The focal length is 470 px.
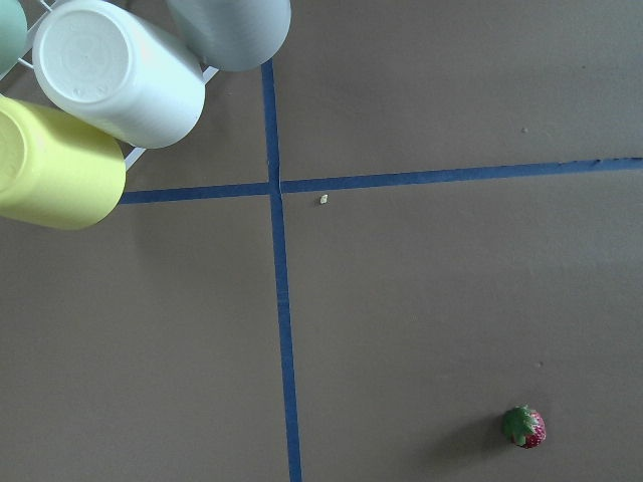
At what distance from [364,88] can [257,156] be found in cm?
10.2

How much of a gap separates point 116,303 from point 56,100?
0.196 meters

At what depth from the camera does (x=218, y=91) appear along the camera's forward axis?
380mm

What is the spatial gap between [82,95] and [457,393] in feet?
1.101

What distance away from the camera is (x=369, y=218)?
38.0cm

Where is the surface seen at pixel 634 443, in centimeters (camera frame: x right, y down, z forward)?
(25.6, 16.4, 38.1)

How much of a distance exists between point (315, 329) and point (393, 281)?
2.92 inches

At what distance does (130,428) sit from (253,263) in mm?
169

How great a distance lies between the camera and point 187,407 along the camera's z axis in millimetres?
381

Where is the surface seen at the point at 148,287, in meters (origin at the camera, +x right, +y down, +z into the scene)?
(-0.142, 0.036, 0.381)

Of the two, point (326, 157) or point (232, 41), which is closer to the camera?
point (232, 41)

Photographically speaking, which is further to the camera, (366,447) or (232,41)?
(366,447)

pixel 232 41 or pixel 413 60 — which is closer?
pixel 232 41

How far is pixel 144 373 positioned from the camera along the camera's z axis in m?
0.381

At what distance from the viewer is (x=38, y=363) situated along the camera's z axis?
0.381 m

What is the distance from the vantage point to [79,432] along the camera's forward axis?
381mm

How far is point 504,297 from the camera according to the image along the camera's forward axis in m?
0.380

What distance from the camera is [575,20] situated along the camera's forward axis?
0.379 metres

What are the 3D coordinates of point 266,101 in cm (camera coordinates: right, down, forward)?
(-4.5, -11.5, 38.0)

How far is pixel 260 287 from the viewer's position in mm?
381

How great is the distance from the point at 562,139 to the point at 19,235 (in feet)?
1.474
